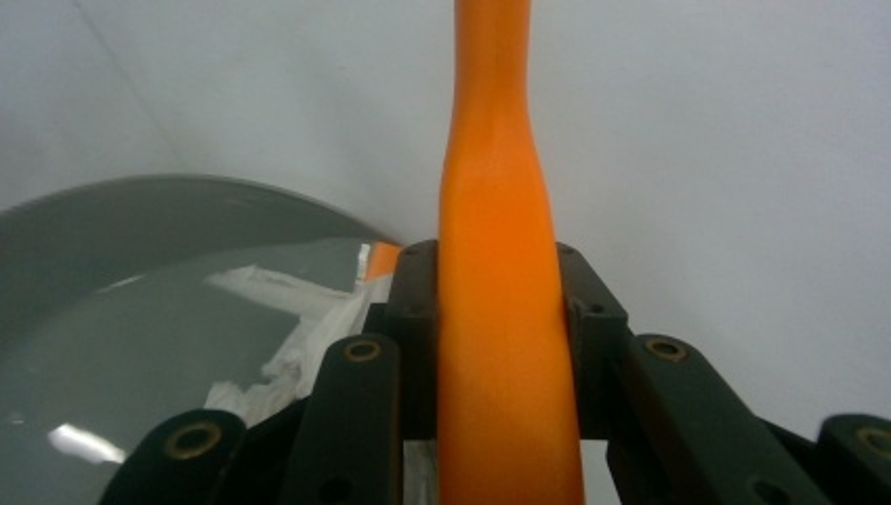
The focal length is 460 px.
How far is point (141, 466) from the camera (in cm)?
5.3
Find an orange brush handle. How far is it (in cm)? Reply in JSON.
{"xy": [509, 426], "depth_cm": 7.3}
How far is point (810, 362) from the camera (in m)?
0.137
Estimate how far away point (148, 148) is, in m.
0.193
